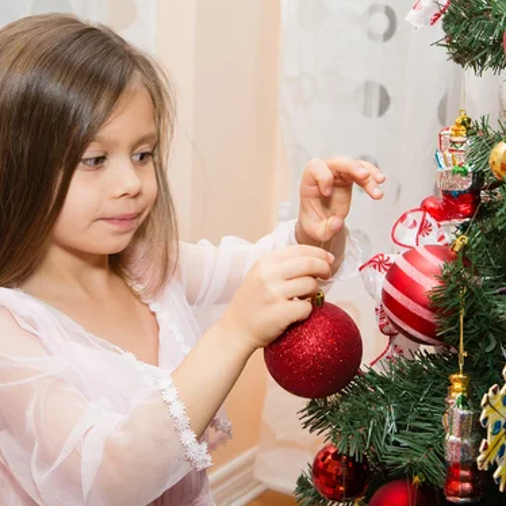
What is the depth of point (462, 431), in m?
0.64
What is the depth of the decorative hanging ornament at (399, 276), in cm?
87.7
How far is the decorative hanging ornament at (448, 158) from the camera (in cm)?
70.8
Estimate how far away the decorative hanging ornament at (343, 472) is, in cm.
82.5
